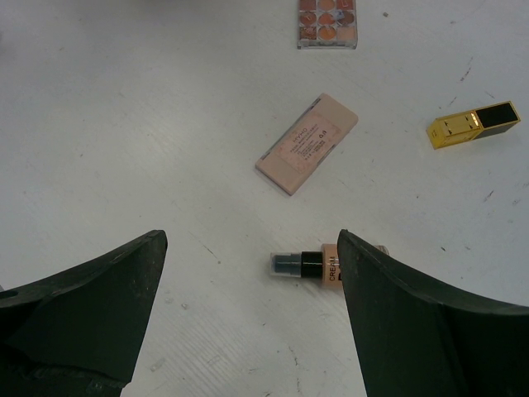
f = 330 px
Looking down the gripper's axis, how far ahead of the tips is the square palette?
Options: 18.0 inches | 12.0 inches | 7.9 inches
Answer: 12.0 inches
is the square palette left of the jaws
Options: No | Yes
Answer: No
